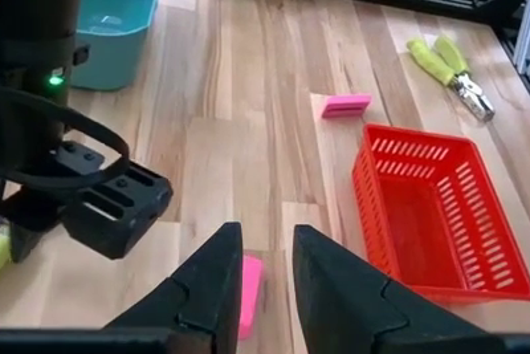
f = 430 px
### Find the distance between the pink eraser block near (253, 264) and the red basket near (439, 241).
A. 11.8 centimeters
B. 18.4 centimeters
B

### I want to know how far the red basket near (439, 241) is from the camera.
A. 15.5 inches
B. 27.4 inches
A

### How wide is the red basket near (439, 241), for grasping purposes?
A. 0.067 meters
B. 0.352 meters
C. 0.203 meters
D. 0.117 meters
D

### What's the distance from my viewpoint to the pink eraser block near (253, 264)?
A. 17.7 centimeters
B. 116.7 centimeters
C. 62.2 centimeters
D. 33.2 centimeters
D

